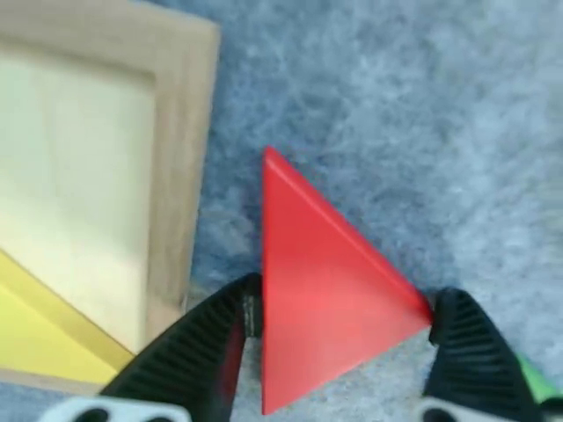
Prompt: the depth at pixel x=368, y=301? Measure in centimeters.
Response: About 10.6 cm.

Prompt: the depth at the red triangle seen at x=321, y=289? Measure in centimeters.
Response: About 10.3 cm.

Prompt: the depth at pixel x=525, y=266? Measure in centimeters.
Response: About 10.8 cm.

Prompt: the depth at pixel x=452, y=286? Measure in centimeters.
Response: About 11.2 cm.

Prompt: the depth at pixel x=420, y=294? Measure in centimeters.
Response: About 10.9 cm.

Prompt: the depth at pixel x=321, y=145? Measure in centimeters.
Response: About 9.1 cm.

